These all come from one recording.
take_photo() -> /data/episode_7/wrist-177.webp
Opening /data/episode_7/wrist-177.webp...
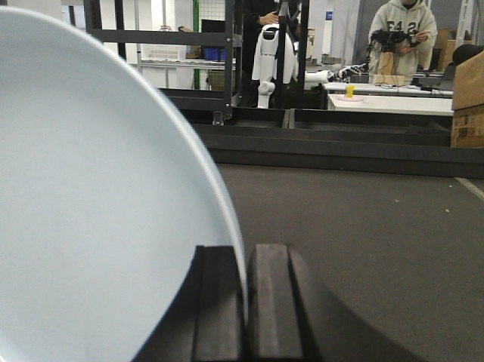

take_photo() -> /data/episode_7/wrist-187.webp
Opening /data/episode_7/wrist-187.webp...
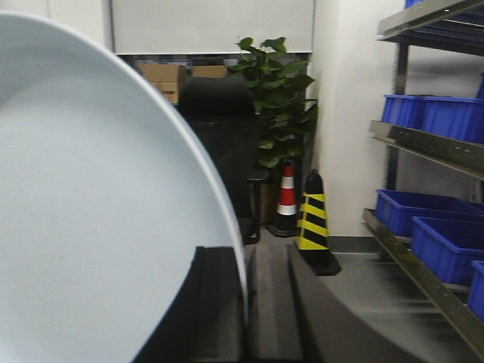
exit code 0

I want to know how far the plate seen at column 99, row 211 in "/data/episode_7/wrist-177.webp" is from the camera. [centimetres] 13.9 centimetres
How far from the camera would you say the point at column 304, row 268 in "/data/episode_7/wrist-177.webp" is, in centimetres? 9.4 centimetres
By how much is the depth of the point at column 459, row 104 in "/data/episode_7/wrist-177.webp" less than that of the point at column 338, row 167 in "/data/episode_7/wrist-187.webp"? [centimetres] 125.4 centimetres
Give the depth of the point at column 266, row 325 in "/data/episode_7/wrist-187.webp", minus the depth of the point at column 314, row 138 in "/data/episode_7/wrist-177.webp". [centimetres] -115.7 centimetres
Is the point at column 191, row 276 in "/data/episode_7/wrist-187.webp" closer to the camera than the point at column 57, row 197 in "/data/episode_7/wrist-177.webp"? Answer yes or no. Yes
